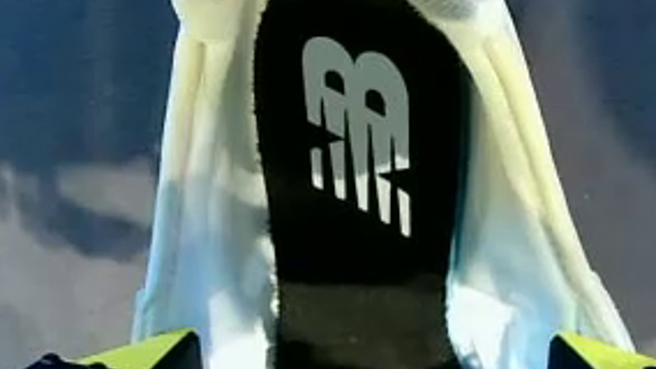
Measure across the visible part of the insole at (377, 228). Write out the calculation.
True span ~ 5.5 cm
Opposite edges: (274, 235), (454, 224)
Span in the image = sqrt((454 - 274)**2 + (235 - 224)**2) = 180 px
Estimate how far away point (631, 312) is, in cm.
19.7
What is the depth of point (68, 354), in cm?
20.4
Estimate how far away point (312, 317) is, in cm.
14.7
